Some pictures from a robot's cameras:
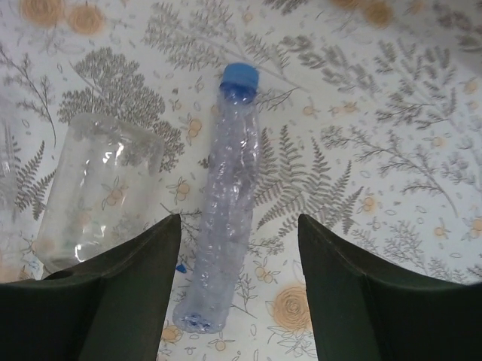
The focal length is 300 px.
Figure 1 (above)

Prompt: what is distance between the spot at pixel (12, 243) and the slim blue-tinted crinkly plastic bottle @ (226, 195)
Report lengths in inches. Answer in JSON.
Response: {"answer_in": 7.7}

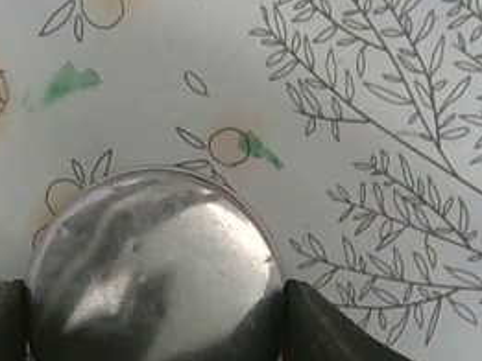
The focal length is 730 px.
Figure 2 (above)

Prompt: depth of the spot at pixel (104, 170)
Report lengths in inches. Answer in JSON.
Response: {"answer_in": 6.0}

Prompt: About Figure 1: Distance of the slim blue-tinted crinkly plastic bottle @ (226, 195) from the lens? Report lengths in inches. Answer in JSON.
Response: {"answer_in": 10.9}

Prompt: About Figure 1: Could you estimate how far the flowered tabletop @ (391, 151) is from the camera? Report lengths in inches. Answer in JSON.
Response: {"answer_in": 11.4}

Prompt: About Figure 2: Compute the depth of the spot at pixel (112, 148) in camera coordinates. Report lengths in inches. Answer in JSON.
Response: {"answer_in": 5.9}

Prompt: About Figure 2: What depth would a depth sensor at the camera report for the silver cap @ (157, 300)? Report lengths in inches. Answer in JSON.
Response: {"answer_in": 5.4}

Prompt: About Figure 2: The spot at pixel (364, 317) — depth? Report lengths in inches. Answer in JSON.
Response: {"answer_in": 6.1}

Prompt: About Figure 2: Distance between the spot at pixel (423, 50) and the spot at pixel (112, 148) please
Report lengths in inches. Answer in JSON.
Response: {"answer_in": 2.6}

